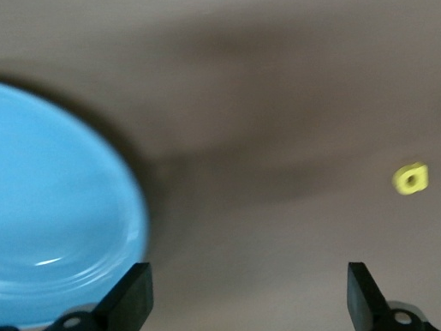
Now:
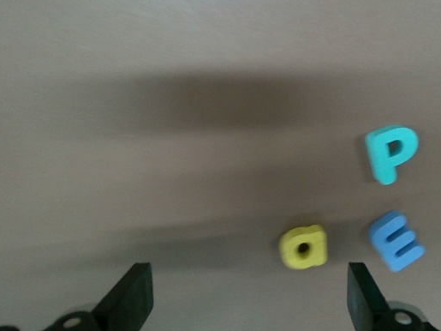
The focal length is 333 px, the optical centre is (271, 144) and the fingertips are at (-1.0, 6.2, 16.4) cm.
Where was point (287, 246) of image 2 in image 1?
[399, 180]
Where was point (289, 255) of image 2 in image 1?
[401, 185]
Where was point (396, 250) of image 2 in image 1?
out of view
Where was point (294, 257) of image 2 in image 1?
[404, 186]
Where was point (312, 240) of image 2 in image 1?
[417, 173]
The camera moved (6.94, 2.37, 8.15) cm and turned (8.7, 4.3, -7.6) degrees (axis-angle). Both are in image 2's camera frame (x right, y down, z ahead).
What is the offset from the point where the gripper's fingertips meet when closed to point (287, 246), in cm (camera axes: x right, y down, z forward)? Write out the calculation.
Match in image 1: (399, 180)
Lens distortion: small
Corrected for the turn = (399, 180) rotated by (-8.7, -4.3, 7.6) degrees = (365, 246)
Parallax in x = 365 - 287 = 78 px
Pixels from centre = 365 - 271 = 94 px
Depth = (focal length * move right - pixels from centre * move ahead) / parallax = (333 * 6.94 - 94 * 8.15) / 78 = (2311.02 - 766.1) / 78 = 1544.92 / 78 = 19.8 cm
Right of the camera = (x - centre x) * depth / focal length = (287 - 271) * 19.8 / 333 = 1.0 cm
Down from the camera = (y - centre y) * depth / focal length = (246 - 144) * 19.8 / 333 = 6.1 cm
Offset = (right, down, depth) - fingertips = (1.0, 6.1, 19.8) - (-1.0, 6.2, 16.4) = (2.0, -0.1, 3.4) cm
Between the fingers? no
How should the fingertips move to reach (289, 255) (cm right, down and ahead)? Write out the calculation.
Match in image 1: (401, 185)
Lens distortion: small
Corrected for the turn = (401, 185) rotated by (-8.7, -4.3, 7.6) degrees = (367, 251)
Parallax in x = 367 - 289 = 78 px
Pixels from centre = 367 - 271 = 96 px
Depth = (focal length * move right - pixels from centre * move ahead) / parallax = (333 * 6.94 - 96 * 8.15) / 78 = (2311.02 - 782.4) / 78 = 1528.62 / 78 = 19.6 cm
Right of the camera = (x - centre x) * depth / focal length = (289 - 271) * 19.6 / 333 = 1.1 cm
Down from the camera = (y - centre y) * depth / focal length = (255 - 144) * 19.6 / 333 = 6.5 cm
Offset = (right, down, depth) - fingertips = (1.1, 6.5, 19.6) - (-1.0, 6.2, 16.4) = (2.1, 0.3, 3.2) cm
Between the fingers? no
